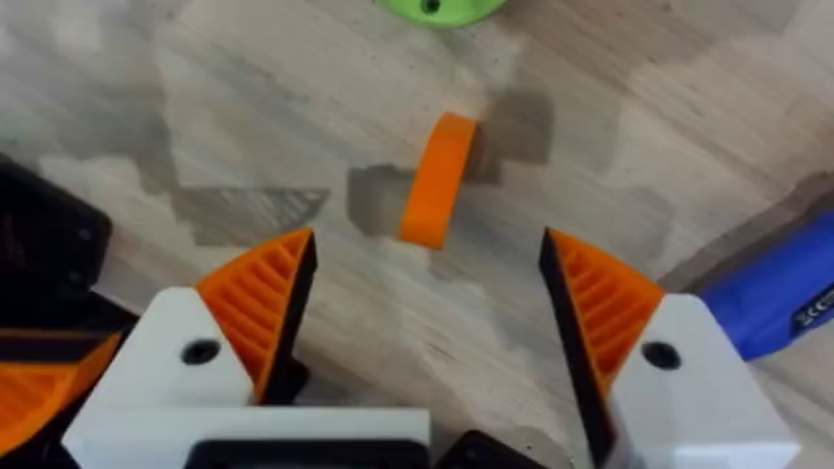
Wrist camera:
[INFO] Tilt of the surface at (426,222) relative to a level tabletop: 37°
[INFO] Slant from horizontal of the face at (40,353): 90°
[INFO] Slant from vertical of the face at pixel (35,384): 65°
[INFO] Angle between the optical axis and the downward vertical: 26°
